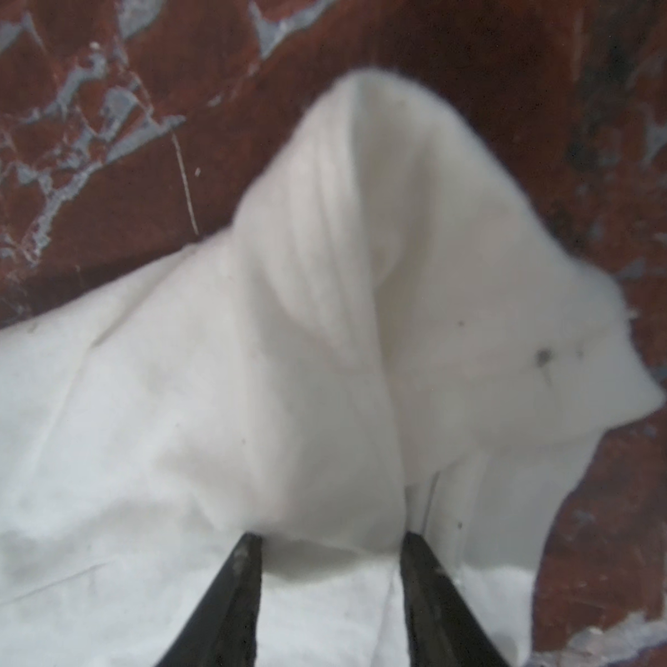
Prompt: Does the TCP fall short of the white cloth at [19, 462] after 1 in along its heading?
Response: nope

Prompt: Do you need to move left to be aligned with the white cloth?
Response: yep

